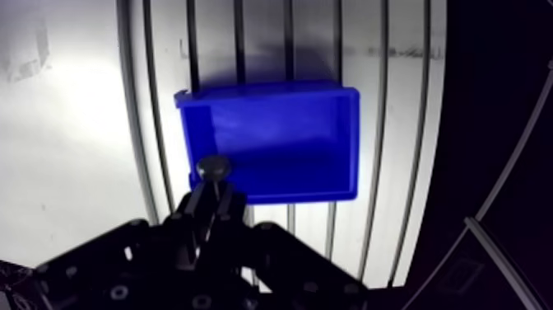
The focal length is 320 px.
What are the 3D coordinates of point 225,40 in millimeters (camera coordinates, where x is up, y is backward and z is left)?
(124, -301, 48)

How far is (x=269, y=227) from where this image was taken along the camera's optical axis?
12.6 cm

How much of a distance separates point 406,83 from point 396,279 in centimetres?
28.4

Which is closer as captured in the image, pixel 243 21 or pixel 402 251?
pixel 243 21

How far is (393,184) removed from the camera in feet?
1.18

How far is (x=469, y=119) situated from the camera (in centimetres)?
122.7

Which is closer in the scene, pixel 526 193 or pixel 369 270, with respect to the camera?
pixel 369 270

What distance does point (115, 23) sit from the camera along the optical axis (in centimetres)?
28.1

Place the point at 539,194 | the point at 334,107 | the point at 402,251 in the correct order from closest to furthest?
the point at 334,107
the point at 402,251
the point at 539,194

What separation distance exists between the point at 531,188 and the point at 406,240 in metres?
1.38

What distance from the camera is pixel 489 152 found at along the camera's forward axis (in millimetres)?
1296

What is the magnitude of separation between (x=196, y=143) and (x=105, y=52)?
0.15 m

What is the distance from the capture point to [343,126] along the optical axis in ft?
0.97

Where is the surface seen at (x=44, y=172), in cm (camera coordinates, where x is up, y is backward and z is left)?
(-1.3, -35.6, 31.9)

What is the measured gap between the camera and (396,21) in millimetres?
285

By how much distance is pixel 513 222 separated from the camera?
1.27m

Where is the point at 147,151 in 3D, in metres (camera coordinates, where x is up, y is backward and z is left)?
(0.015, -0.354, 0.149)

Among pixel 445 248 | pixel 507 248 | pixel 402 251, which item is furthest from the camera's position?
pixel 445 248

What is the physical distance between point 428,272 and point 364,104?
168.9 cm

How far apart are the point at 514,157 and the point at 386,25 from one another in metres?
1.51

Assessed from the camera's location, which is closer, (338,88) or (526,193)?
(338,88)

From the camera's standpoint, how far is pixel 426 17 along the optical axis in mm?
287

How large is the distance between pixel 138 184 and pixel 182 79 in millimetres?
137
